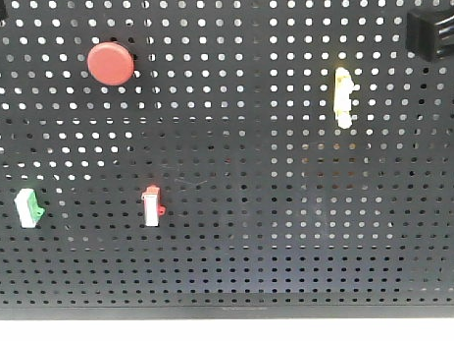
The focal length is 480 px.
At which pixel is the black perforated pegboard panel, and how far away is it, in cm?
(187, 112), 46.4 cm
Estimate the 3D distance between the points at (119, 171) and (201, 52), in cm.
15.5
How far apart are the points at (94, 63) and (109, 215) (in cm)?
17.9
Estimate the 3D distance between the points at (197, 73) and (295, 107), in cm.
9.9
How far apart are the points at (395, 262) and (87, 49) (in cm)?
39.4
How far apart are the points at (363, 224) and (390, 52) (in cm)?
18.9
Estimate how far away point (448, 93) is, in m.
0.46
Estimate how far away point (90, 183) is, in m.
0.50
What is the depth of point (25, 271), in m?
0.56
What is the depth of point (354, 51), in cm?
44.0
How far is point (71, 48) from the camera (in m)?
0.44
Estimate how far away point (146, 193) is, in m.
0.50
